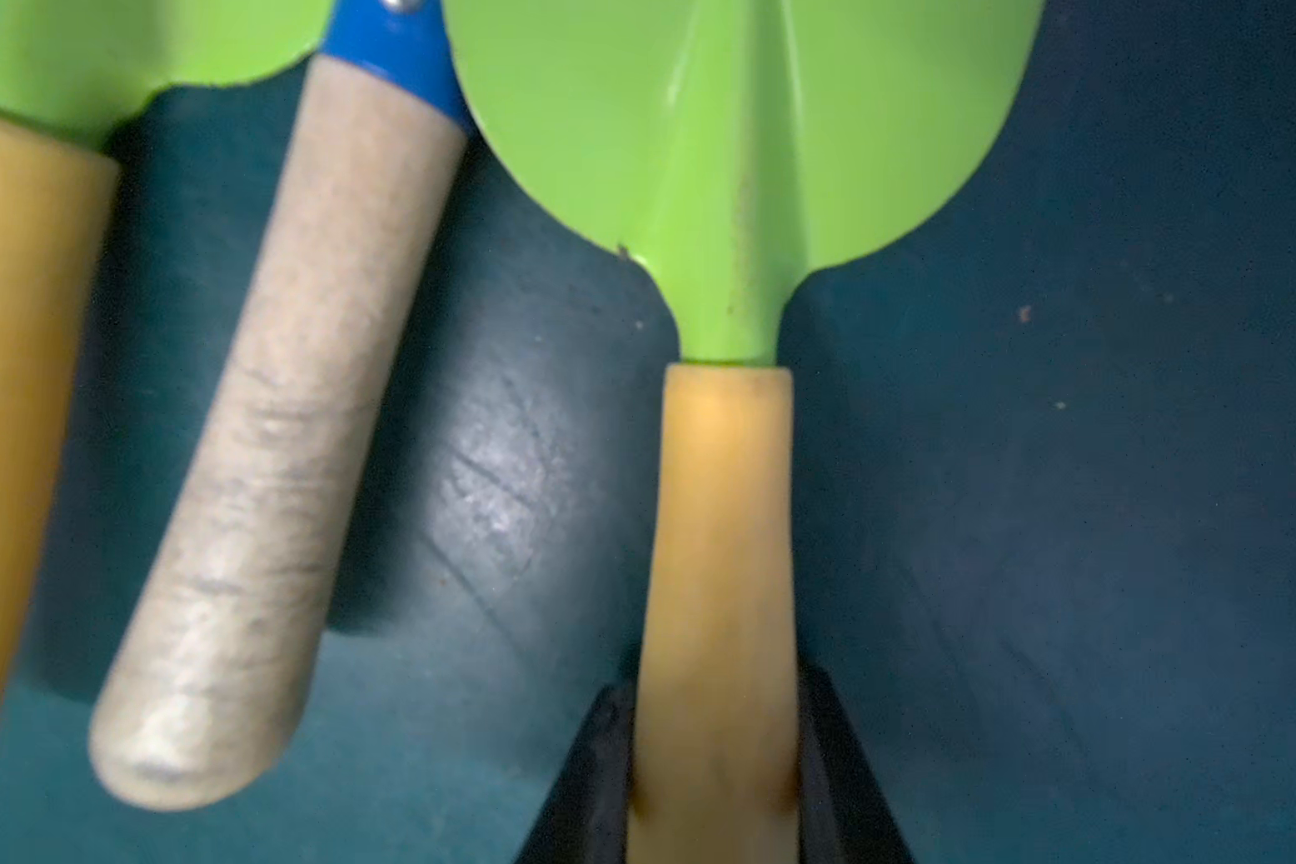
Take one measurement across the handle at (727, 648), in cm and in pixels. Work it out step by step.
Physical span ≈ 2.1 cm
Endpoints: (643, 648), (795, 648)
Span in pixels = 795 - 643 = 152 px
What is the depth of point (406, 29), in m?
0.067
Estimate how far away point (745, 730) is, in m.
0.071
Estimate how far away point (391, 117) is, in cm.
6.8
